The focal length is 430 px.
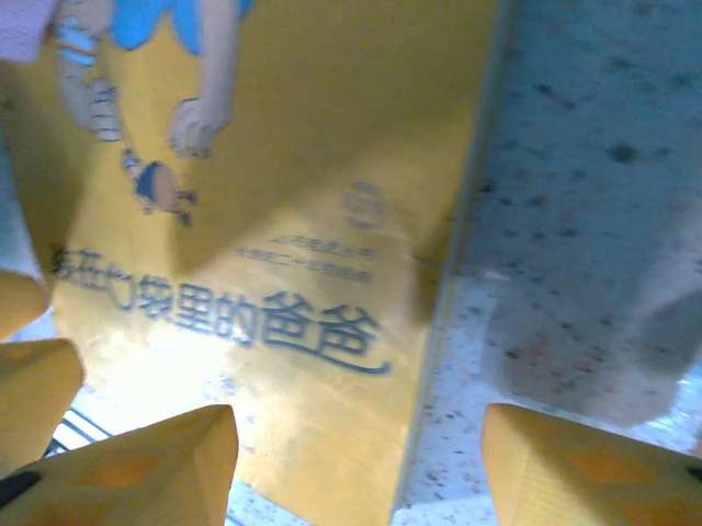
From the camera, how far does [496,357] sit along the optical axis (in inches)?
3.86

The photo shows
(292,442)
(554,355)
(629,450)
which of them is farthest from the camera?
(292,442)

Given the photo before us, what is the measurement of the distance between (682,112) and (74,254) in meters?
0.16

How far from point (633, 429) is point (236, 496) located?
0.15m

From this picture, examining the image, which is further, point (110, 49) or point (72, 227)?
point (72, 227)

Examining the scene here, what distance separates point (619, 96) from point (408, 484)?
114mm

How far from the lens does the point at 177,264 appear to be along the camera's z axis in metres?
0.12

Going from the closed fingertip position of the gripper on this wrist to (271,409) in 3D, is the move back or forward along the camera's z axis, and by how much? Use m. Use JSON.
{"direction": "forward", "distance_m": 0.030}

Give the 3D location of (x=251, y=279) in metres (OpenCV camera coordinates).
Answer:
(-0.025, 0.003, 0.108)

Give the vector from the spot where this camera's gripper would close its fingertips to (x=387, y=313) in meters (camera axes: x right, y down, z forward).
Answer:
(0.006, -0.024, 0.003)

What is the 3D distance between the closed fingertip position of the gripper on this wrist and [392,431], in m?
0.02

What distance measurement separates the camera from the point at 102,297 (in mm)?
140

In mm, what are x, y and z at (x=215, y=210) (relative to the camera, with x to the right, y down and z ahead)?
(-33, -14, 104)

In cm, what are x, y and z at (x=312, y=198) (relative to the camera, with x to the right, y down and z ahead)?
(-0.9, -1.5, 9.2)

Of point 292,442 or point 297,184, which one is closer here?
point 297,184

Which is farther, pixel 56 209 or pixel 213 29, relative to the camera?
pixel 56 209

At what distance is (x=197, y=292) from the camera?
118mm

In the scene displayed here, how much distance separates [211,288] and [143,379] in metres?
0.06

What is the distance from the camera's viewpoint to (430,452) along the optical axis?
0.12 metres

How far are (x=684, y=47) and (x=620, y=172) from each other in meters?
0.02

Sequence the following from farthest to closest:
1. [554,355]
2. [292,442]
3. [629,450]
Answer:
[292,442]
[554,355]
[629,450]

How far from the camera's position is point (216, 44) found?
0.283ft

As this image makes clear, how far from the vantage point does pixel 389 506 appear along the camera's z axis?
120 mm

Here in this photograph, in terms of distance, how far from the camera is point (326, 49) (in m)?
0.08

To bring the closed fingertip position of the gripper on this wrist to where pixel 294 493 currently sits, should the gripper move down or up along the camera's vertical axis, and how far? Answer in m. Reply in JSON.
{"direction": "down", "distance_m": 0.037}

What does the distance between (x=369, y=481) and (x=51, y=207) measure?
5.03 inches

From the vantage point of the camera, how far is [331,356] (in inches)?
4.19
